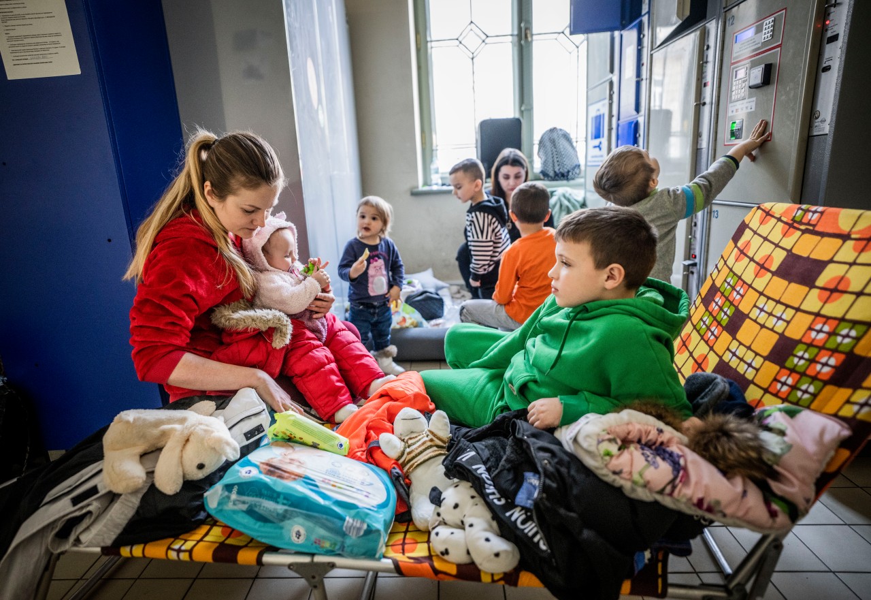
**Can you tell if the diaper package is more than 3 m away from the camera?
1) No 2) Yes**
1)

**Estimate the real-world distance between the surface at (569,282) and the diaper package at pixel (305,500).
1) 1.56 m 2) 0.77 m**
2)

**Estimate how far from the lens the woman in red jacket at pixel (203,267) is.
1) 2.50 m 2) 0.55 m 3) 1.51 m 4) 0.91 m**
3)

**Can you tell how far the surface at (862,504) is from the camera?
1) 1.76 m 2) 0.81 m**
1)

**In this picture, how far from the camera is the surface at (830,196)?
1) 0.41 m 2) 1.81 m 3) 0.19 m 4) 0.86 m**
2)

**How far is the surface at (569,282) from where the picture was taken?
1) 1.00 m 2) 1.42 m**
2)

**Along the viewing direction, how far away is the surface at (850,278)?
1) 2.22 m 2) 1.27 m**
2)

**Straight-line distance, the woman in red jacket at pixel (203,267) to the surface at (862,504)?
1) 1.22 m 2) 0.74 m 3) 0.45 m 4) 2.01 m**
4)

